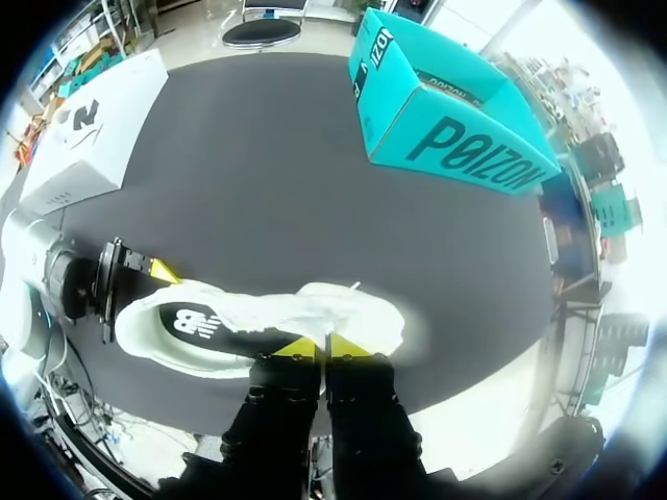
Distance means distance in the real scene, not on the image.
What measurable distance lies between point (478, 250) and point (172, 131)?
22.25 inches

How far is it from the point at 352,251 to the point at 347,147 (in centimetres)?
15.9

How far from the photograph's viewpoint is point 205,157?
26.4 cm

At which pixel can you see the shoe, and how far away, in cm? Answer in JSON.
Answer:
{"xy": [210, 324], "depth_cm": 19.6}

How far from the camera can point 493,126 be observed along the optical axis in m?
0.182

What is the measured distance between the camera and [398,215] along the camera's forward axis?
300 millimetres

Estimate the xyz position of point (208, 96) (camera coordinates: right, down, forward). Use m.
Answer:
(-0.212, -0.281, 0.280)

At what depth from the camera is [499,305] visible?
31.6cm

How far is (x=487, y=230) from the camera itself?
333mm

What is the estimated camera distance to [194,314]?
19.0 cm

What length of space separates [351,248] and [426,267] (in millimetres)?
117

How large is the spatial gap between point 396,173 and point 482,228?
0.196 meters

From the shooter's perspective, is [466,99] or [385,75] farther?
[466,99]

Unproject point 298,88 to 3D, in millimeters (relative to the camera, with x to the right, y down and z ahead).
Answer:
(-50, -293, 311)

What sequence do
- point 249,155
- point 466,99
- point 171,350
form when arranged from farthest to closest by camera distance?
point 466,99 → point 249,155 → point 171,350

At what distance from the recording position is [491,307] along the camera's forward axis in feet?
1.021

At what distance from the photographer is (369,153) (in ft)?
0.961

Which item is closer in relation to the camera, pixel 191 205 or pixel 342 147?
pixel 191 205
